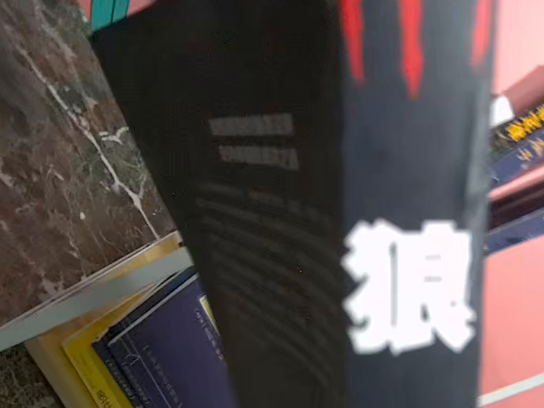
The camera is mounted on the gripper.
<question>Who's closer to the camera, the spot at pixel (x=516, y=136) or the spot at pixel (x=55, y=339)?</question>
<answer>The spot at pixel (x=516, y=136)</answer>
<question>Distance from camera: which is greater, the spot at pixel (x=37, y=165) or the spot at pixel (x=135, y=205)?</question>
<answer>The spot at pixel (x=135, y=205)</answer>
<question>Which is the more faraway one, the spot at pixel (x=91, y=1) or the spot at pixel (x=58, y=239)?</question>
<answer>The spot at pixel (x=91, y=1)</answer>
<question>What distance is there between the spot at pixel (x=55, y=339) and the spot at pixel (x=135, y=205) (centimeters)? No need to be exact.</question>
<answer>Approximately 23 cm</answer>
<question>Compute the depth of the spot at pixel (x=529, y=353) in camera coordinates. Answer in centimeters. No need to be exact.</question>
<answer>Approximately 61 cm</answer>
